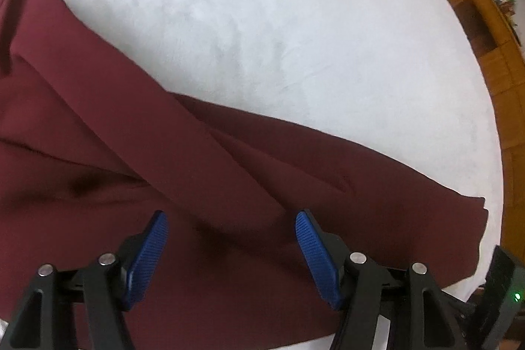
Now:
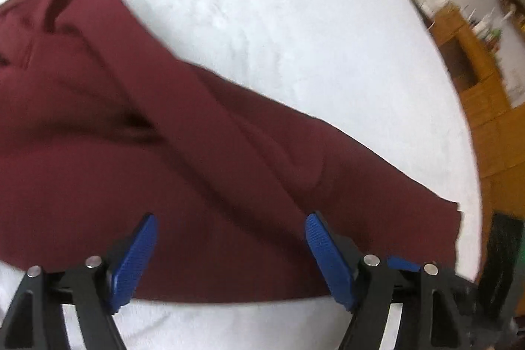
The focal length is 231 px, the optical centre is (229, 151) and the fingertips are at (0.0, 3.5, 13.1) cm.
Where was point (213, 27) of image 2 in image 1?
[192, 20]
